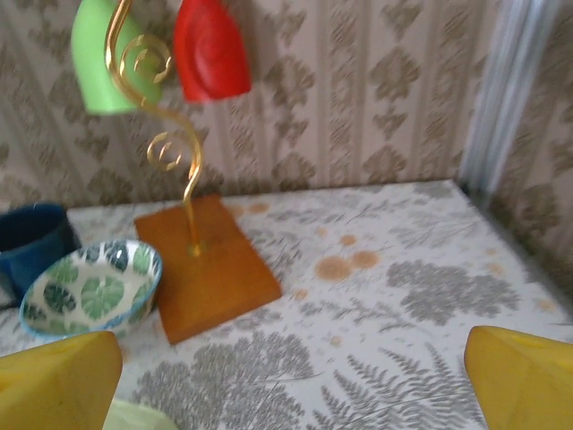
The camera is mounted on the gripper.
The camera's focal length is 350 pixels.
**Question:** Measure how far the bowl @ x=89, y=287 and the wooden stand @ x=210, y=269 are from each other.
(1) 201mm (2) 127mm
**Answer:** (2) 127mm

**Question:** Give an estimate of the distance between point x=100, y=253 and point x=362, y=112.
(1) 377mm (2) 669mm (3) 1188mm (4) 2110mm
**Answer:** (1) 377mm

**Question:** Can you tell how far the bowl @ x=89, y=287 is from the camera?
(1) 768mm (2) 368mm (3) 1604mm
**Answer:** (2) 368mm

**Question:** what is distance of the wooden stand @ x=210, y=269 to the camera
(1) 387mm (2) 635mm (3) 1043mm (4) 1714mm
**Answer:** (1) 387mm

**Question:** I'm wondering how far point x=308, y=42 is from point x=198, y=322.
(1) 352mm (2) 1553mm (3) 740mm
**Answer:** (1) 352mm

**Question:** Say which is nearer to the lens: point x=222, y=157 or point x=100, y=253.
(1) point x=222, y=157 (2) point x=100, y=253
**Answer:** (2) point x=100, y=253

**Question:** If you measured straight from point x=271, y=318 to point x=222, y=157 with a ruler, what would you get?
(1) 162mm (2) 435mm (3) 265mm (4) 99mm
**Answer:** (3) 265mm

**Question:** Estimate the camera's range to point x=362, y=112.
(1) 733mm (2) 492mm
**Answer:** (2) 492mm

